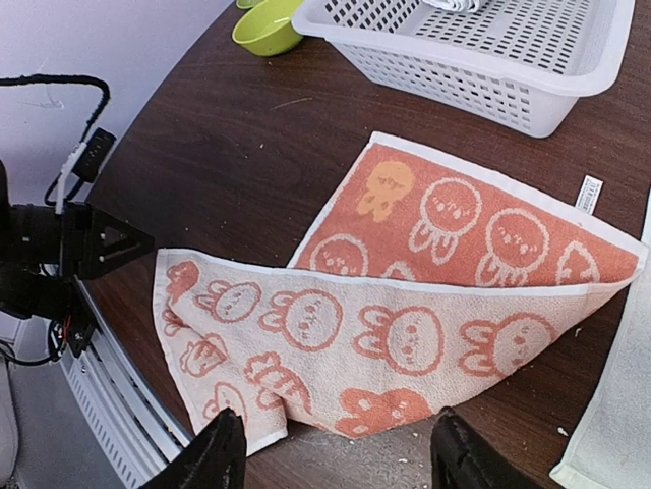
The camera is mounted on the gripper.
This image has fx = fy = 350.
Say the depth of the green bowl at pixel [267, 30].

The camera is 437 millimeters from the green bowl at pixel [267, 30].

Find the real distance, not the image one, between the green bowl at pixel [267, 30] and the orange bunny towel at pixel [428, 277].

I'd say 423 millimeters.

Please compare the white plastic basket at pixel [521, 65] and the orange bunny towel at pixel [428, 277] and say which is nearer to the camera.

It looks like the white plastic basket is nearer.

